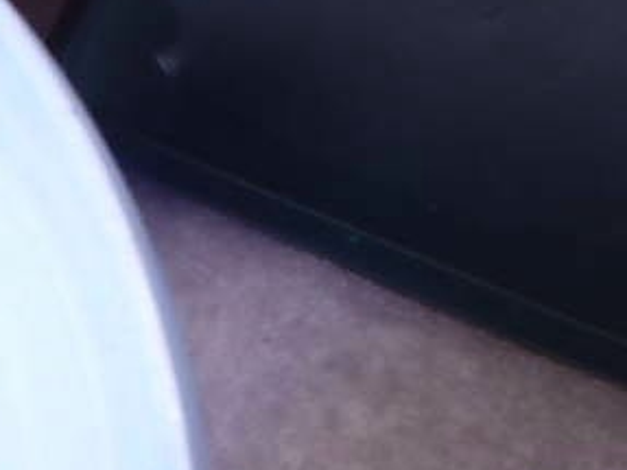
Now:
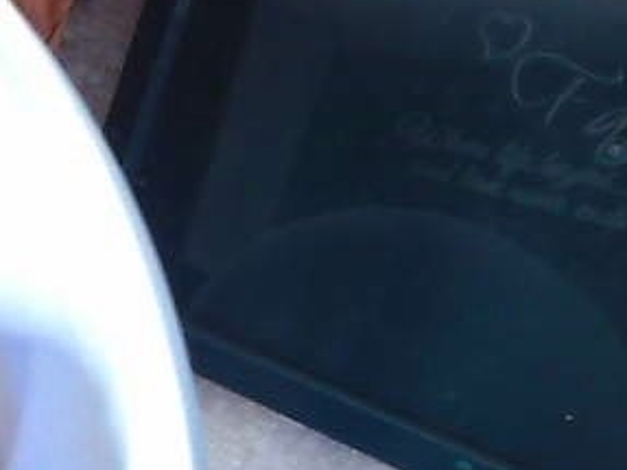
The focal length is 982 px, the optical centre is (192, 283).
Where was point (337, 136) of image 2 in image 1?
[275, 1]
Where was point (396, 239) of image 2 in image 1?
[315, 81]
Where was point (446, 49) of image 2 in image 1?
out of view
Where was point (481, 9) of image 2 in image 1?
out of view
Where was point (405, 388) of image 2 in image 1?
[311, 192]
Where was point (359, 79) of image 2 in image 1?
out of view
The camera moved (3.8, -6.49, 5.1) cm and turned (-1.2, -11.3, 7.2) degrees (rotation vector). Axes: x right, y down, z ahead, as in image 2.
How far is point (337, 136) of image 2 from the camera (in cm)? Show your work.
Same point in image 1: (275, 1)
Lens distortion: small
With the camera's turn undone = (275, 1) rotated by (1.2, 11.3, -7.2) degrees = (437, -52)
Parallax in y = -52 - 136 = -188 px
Pixels from centre = -52 - 283 = -335 px
Depth = (focal length * move down - pixels from centre * move ahead) / parallax = (982 * (-6.49) - (-335) * 5.1) / (-188) = (-6373.18 - (-1708.5)) / (-188) = -4664.68 / (-188) = 24.8 cm
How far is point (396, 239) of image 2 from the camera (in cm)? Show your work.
Same point in image 1: (315, 81)
Lens distortion: small
With the camera's turn undone = (315, 81) rotated by (1.2, 11.3, -7.2) degrees = (490, 23)
Parallax in y = 23 - 239 = -216 px
Pixels from centre = 23 - 283 = -260 px
Depth = (focal length * move down - pixels from centre * move ahead) / parallax = (982 * (-6.49) - (-260) * 5.1) / (-216) = (-6373.18 - (-1326)) / (-216) = -5047.18 / (-216) = 23.4 cm
